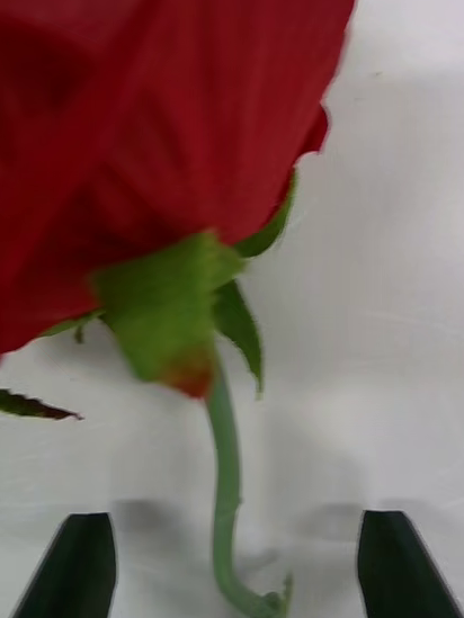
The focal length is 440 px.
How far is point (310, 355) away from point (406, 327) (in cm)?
2.2

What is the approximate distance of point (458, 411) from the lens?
10.2 centimetres

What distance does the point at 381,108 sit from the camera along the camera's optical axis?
0.307ft

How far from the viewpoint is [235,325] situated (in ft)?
0.32

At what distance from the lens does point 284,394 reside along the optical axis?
10.3 cm

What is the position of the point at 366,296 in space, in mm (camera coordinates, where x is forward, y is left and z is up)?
(99, -30, 3)

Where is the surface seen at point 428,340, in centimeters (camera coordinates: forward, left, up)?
(10.0, -4.4, -0.7)

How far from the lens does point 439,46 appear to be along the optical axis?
0.09 m

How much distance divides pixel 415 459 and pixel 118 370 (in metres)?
0.07

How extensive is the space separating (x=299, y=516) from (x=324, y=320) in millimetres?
49

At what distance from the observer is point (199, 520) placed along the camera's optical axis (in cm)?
10.9

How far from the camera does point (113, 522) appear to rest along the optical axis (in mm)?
110

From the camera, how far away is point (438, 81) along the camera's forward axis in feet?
0.30

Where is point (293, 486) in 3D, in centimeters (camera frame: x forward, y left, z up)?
(10.7, -1.5, -4.3)

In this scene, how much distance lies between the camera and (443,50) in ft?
0.30

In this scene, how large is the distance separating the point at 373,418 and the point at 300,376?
0.02m

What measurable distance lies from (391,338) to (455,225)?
2.8 cm
